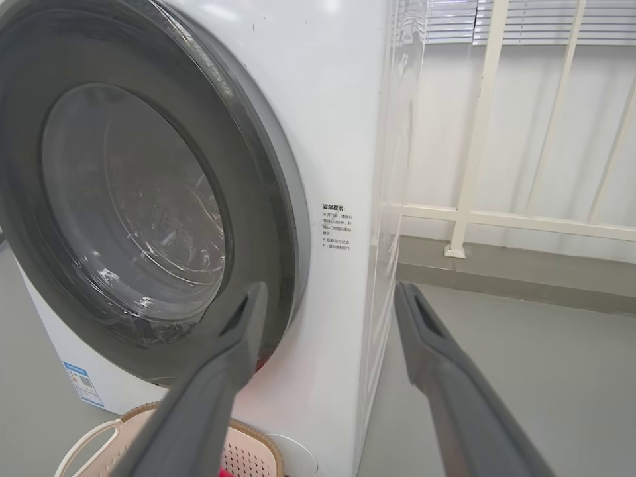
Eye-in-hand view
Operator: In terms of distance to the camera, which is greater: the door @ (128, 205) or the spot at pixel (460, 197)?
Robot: the spot at pixel (460, 197)
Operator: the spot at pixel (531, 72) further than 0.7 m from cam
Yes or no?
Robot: yes
